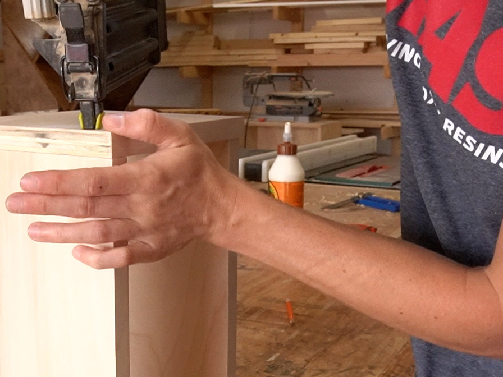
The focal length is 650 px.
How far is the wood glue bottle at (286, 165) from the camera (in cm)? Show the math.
Edges: (286, 122), (286, 203)
Actual size across the line of sight ≈ 21.7 cm
Size in pixels = 203 − 122 = 81 px
Depth = focal length × actual size / size in pixels = 650 × 21.7 / 81 = 174.1 cm
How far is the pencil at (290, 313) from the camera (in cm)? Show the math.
Edges: (287, 299), (292, 325)
Actual size across the line of sight ≈ 5.0 cm
Size in pixels = √((292 − 287)² + (325 − 299)²) = 26 px
Depth = focal length × actual size / size in pixels = 650 × 5.0 / 26 = 125.0 cm
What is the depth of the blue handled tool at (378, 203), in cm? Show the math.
Edges: (357, 199), (400, 209)
Actual size across the line of sight ≈ 13.2 cm
Size in pixels = √((400 − 357)² + (209 − 199)²) = 44 px
Depth = focal length × actual size / size in pixels = 650 × 13.2 / 44 = 195.0 cm
